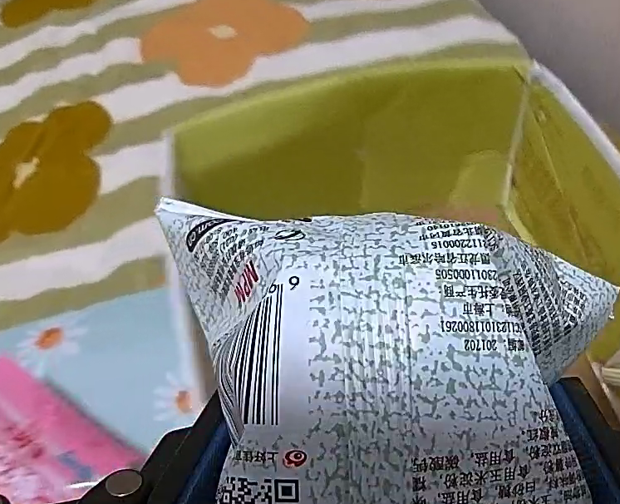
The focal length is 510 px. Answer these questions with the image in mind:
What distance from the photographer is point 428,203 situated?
0.38 meters

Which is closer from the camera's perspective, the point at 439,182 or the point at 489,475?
the point at 489,475

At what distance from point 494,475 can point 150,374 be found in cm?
30.3

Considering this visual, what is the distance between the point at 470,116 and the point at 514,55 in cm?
56.3

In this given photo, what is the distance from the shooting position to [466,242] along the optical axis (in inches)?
3.40

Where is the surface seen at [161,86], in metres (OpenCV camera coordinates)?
(-0.242, -0.258, 0.763)

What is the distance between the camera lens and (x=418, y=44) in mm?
808

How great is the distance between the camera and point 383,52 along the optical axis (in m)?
0.80

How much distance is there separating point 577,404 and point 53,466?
256 mm

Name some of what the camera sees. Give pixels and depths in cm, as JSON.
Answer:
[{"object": "grey-speckled snack bag", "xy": [397, 409], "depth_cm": 7.2}, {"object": "daisy-print cloth", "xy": [115, 326], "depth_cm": 35.8}]

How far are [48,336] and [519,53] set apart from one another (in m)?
0.82

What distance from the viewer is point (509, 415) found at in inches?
2.87

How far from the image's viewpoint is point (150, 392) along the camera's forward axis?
32.7cm

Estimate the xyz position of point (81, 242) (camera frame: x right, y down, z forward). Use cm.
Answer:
(-29.4, -1.2, 61.1)

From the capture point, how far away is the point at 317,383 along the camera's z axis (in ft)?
0.24

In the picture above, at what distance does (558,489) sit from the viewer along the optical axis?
2.71 inches

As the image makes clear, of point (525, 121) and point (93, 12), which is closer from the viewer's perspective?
point (525, 121)

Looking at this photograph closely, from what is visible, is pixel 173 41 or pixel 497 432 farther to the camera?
pixel 173 41
